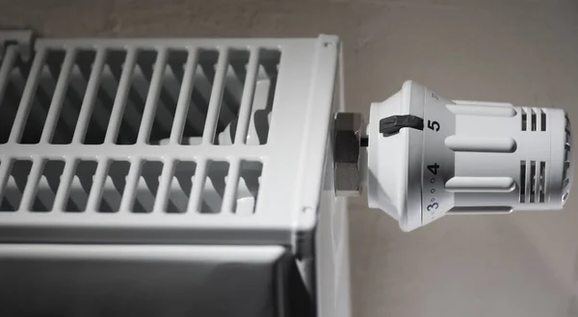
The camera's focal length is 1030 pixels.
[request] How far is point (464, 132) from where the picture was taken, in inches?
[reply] The depth is 13.8in.
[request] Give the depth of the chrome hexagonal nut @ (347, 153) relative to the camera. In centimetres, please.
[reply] Approximately 36.4cm.
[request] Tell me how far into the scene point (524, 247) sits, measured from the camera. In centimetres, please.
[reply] It's 46.7cm away.
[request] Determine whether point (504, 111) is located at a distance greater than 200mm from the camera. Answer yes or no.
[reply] yes
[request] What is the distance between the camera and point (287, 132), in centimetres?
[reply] Roughly 34.0cm.
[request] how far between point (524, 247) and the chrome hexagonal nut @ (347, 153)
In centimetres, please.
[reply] Approximately 14.1cm.
